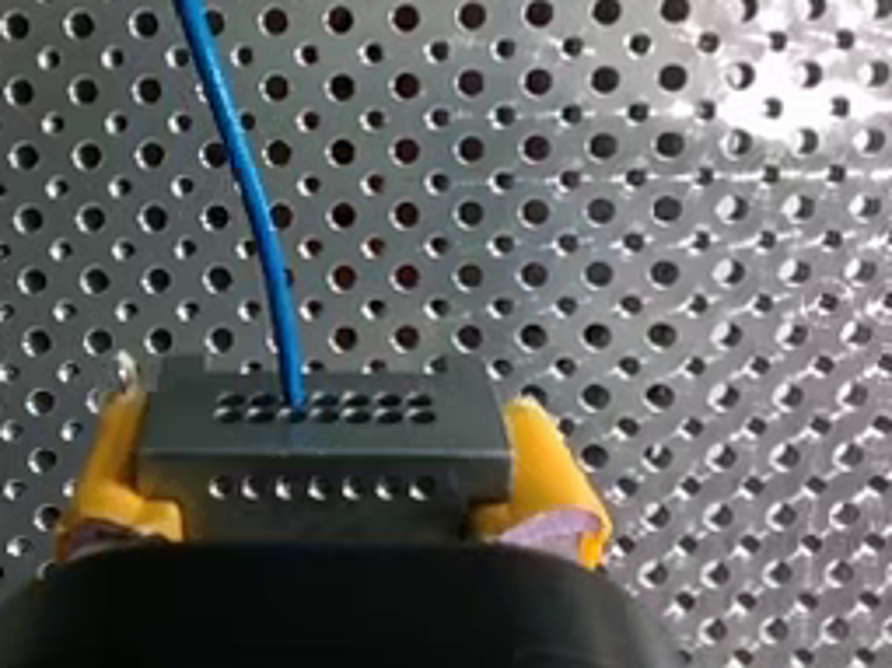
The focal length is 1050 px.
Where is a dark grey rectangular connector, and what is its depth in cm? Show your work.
Position in the image: (372, 466)
Opposite edges: (141, 448), (509, 453)
Size in the image = sqrt((509 - 141)^2 + (453 - 448)^2) = 368 px
Actual size: about 4.0 cm
Distance = focal length * actual size / size in the image = 1050 * 4.0 / 368 = 11.4 cm
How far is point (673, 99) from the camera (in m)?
0.322
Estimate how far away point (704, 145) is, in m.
0.323
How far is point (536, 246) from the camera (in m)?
0.331
